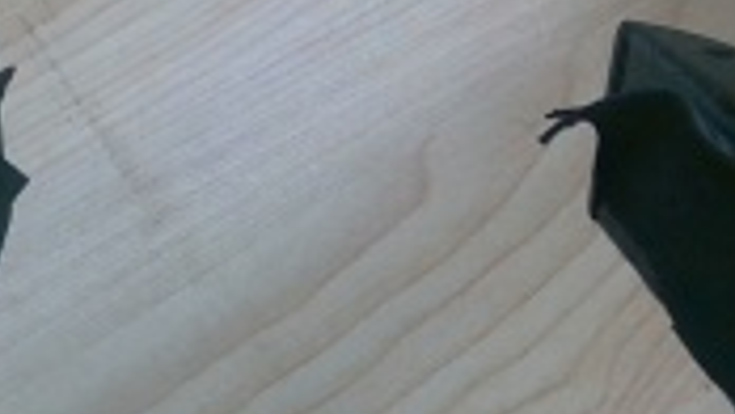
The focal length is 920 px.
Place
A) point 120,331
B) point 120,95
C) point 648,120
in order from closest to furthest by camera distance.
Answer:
1. point 648,120
2. point 120,331
3. point 120,95

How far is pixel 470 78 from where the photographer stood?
0.255 m

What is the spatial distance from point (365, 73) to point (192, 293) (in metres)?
0.077

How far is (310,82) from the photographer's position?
0.247 m

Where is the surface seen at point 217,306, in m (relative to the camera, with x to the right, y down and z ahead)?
(-0.036, 0.023, 0.220)

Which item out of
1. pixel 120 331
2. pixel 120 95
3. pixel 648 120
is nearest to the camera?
pixel 648 120

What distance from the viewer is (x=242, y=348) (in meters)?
0.217

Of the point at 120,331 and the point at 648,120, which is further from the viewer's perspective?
the point at 120,331

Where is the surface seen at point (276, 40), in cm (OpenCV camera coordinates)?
(-2.5, -4.6, 25.1)

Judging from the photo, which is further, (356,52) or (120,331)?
(356,52)

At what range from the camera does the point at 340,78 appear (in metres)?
0.249

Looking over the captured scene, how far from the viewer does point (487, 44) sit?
0.853ft

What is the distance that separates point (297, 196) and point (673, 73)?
0.147 m

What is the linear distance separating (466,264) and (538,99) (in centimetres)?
5.3

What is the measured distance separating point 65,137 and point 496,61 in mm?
119

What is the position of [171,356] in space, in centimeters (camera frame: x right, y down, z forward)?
(-4.6, 3.5, 21.3)

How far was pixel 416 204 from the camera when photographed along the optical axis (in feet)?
0.780

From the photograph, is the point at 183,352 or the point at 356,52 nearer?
the point at 183,352

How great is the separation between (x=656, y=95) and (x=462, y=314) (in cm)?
13.7

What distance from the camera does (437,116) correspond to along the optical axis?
24.8cm

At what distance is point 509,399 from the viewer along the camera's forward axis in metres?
0.222

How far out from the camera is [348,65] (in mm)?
251
